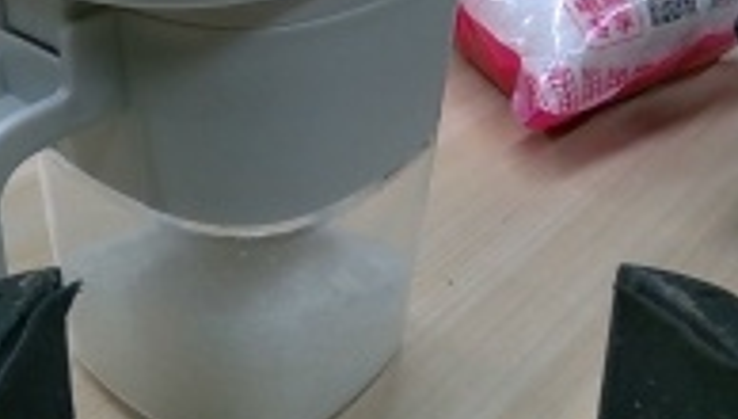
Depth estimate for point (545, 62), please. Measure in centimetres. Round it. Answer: 30 centimetres
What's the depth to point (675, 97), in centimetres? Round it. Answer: 34 centimetres
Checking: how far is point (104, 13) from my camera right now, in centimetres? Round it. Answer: 12 centimetres
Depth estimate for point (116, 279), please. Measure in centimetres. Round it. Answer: 16 centimetres
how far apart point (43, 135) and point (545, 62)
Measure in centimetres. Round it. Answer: 21 centimetres
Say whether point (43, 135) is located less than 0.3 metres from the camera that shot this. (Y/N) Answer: Y
